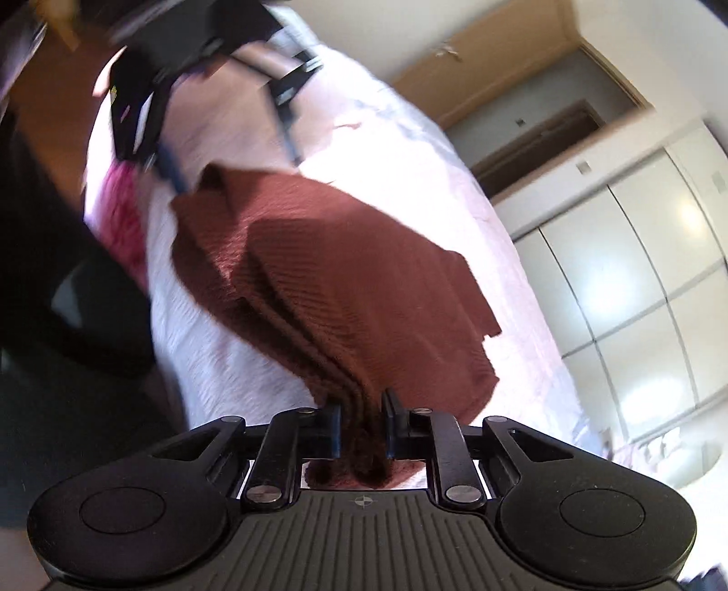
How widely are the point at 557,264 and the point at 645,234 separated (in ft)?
2.383

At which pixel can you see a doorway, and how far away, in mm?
[537,137], 3009 mm

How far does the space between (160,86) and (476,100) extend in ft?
8.559

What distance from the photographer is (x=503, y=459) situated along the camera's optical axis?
71 millimetres

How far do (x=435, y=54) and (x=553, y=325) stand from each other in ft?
6.358

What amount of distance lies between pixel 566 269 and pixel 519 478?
2417mm

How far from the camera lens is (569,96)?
2646 millimetres

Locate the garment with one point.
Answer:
(346,273)

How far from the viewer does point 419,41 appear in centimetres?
154.8

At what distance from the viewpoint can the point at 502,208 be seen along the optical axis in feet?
7.512

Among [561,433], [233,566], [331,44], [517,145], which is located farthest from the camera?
[517,145]

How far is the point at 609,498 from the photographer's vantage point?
0.157 ft

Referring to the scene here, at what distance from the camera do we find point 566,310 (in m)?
2.038

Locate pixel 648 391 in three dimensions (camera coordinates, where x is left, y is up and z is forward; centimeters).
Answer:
(-189.3, -51.5, 166.5)

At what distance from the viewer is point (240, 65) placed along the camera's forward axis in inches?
5.94

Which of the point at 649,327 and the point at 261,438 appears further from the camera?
the point at 649,327

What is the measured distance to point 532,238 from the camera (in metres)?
2.180

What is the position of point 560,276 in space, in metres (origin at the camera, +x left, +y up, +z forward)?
(-1.337, 0.270, 2.068)

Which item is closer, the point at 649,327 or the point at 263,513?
the point at 263,513
